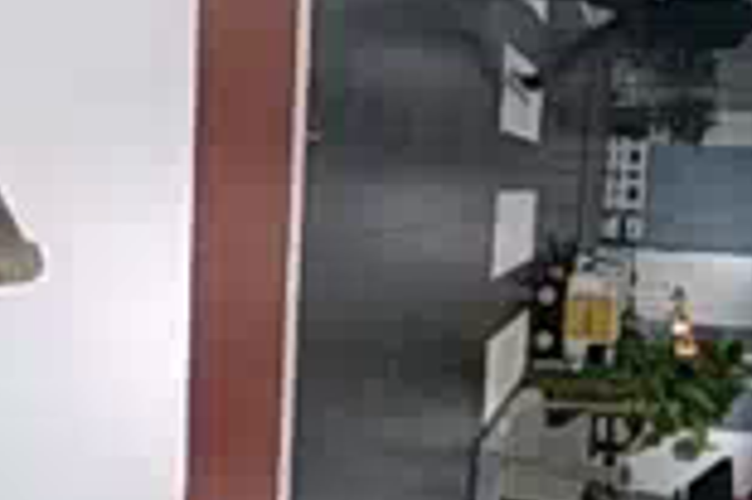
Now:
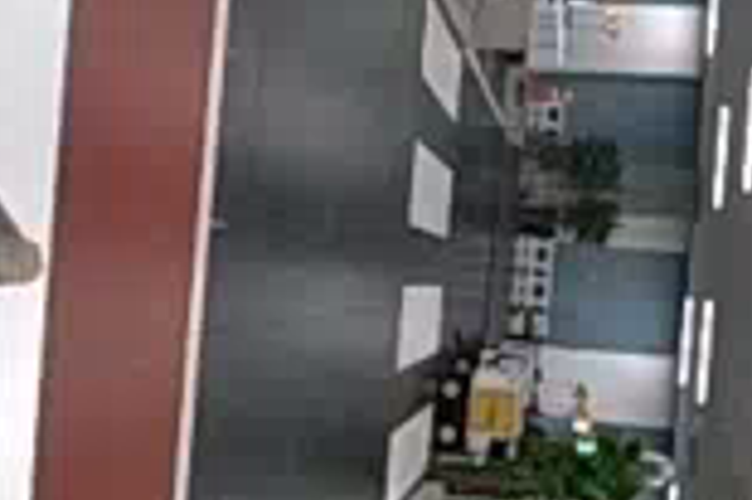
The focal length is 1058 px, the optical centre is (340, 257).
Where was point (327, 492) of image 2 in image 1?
[426, 400]
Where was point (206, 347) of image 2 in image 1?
[305, 260]
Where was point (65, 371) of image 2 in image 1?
hidden
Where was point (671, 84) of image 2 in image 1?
out of view
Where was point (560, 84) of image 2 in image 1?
out of view
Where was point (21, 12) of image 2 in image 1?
out of view
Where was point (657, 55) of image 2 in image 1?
out of view
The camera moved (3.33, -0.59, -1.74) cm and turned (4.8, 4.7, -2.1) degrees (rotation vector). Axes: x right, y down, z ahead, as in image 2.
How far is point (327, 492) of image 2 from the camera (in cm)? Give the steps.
Match in image 1: (426, 400)
Lens distortion: small
Without the rotation = (426, 400) rotated by (-4.8, -4.7, 2.1) degrees = (333, 492)
Disparity in x = 333 - 327 = 6 px, too small to triangulate
Estimated depth ≈ 506.8 cm
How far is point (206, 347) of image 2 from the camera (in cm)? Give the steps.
Match in image 1: (305, 260)
Lens distortion: small
Without the rotation = (305, 260) rotated by (-4.8, -4.7, 2.1) degrees = (216, 346)
Disparity in x = 216 - 206 = 10 px
Pixels from centre = 216 - 340 = -124 px
Depth = (focal length * move right - pixels from centre * move ahead) / disparity = (1058 * 3.33 - (-124) * (-1.74)) / 10 = (3523.14 - 215.76) / 10 = 3307.38 / 10 = 330.7 cm
